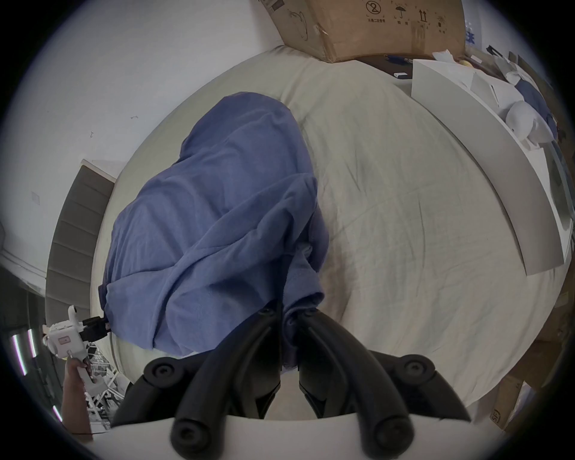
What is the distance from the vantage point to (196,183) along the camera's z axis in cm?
21.7

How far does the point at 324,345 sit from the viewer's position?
60 millimetres

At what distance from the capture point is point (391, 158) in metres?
0.141

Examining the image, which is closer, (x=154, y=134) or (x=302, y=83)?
(x=302, y=83)

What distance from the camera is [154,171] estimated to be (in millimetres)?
353

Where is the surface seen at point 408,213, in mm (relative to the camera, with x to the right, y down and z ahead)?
(104, -15, 122)

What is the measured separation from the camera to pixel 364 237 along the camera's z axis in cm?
13.0

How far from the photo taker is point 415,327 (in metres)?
0.092

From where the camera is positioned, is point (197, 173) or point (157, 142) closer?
point (197, 173)

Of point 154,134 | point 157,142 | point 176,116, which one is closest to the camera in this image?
point 157,142

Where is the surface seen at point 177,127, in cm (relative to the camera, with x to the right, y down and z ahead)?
(-37.1, -34.8, 42.7)

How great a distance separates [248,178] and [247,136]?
69mm

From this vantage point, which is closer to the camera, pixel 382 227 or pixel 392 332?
pixel 392 332

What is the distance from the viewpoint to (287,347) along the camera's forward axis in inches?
3.34

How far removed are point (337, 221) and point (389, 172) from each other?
0.073 metres

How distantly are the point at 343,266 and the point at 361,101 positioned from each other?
22.5cm

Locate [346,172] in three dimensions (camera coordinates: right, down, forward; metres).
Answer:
(0.058, -0.056, 0.154)

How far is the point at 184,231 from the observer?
0.204 metres

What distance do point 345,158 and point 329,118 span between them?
7.6 cm

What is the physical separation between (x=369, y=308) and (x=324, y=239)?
66 millimetres

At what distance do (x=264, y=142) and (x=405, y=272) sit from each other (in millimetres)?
206

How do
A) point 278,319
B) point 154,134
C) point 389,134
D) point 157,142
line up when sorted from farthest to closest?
point 154,134, point 157,142, point 389,134, point 278,319

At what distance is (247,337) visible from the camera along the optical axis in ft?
0.213
